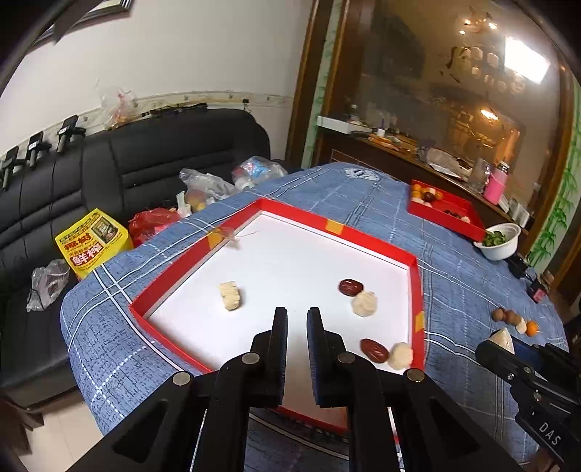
The z-distance from the camera to the spot at 264,383 is 65mm.
Relative to the camera, the spot at 413,119 sits at a depth of 876mm.
The spot at 170,125 sits 833mm from the camera.
The distance between the lens and the spot at 386,336 is 215mm.
